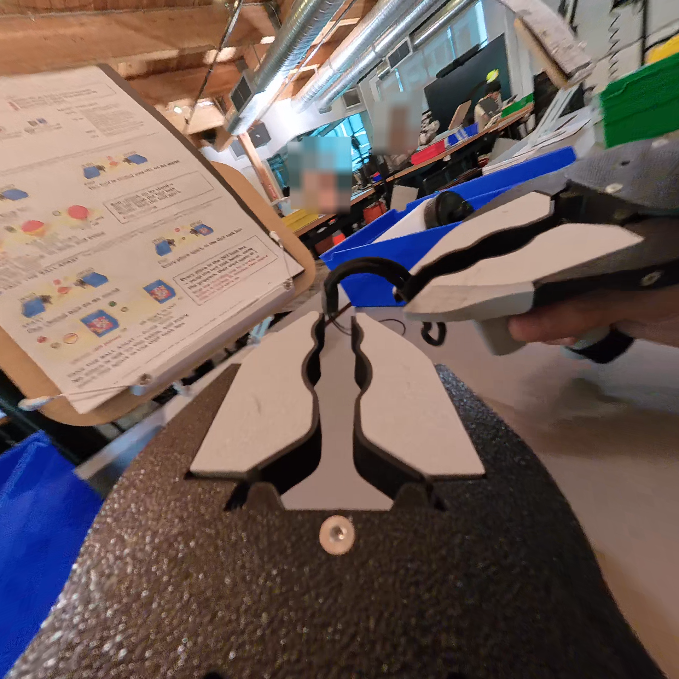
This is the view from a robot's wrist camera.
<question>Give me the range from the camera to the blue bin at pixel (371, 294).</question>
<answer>17 inches</answer>
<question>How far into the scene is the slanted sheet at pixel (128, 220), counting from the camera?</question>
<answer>13 inches</answer>
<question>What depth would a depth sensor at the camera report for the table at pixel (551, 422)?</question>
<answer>7 inches</answer>
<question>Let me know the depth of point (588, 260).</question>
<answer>4 inches</answer>
